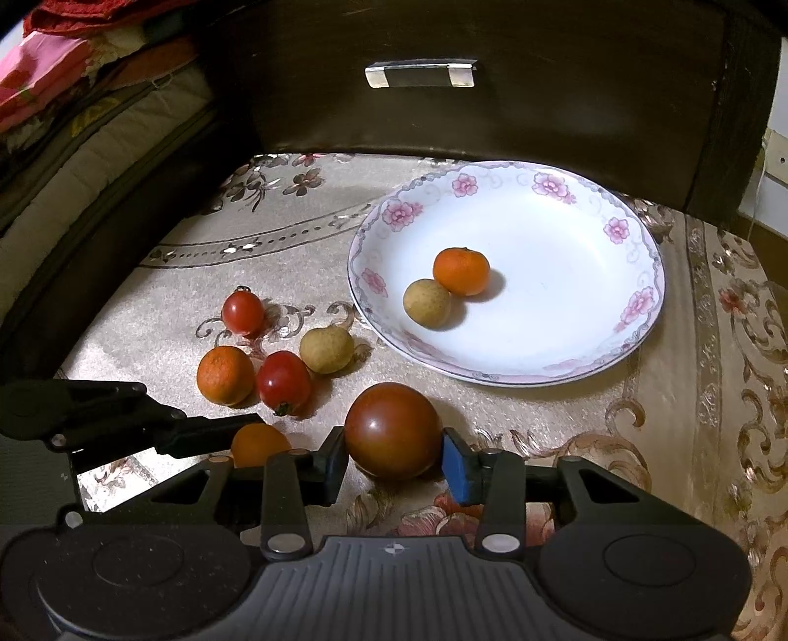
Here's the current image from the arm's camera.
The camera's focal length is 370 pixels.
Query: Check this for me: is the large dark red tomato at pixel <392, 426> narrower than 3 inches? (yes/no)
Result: Yes.
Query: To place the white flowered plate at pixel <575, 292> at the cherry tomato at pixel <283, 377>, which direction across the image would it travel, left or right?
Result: left
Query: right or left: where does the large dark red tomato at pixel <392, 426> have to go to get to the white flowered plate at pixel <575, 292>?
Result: right
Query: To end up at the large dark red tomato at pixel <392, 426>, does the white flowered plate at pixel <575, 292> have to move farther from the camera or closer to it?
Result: closer
